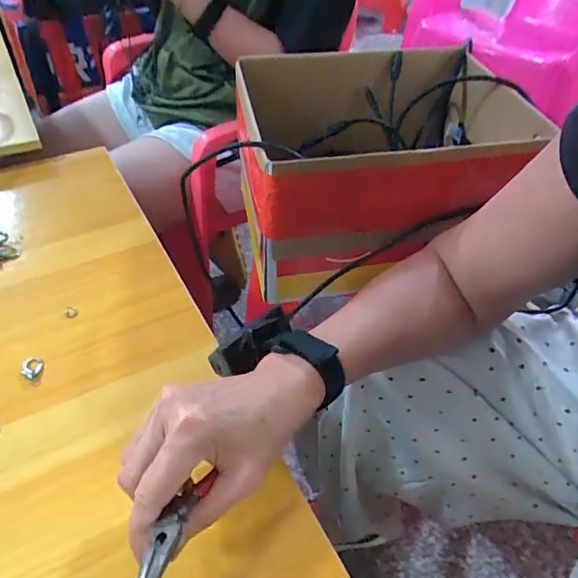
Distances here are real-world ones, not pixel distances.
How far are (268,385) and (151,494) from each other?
93mm

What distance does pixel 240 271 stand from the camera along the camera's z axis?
1184 mm

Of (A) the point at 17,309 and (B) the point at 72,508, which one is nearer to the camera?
(B) the point at 72,508

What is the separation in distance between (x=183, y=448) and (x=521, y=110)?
1.642 feet

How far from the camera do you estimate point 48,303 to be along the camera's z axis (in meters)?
0.458

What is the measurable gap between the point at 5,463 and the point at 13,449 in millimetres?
11

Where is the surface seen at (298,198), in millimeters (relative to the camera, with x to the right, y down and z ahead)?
(9, -80, 418)

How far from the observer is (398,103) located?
592mm

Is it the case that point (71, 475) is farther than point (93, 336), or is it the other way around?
point (93, 336)

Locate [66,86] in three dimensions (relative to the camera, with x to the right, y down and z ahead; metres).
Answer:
(-0.594, -0.541, 1.261)

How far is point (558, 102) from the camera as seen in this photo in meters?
1.273

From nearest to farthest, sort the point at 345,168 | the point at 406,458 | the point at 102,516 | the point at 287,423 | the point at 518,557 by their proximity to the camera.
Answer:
the point at 287,423 < the point at 102,516 < the point at 345,168 < the point at 406,458 < the point at 518,557

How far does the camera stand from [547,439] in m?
0.460

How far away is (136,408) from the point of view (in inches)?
14.85

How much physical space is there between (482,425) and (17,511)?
0.396m

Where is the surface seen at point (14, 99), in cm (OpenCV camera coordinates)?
(-39.9, -27.6, 68.7)

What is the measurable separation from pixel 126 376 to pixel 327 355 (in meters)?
0.184

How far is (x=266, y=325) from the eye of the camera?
36.0 centimetres

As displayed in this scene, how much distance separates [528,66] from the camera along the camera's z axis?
1232mm

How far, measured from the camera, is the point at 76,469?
1.134ft

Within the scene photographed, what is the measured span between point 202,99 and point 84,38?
57.1 centimetres

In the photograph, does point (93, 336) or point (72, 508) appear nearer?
point (72, 508)

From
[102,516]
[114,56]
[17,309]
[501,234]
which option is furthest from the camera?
[114,56]
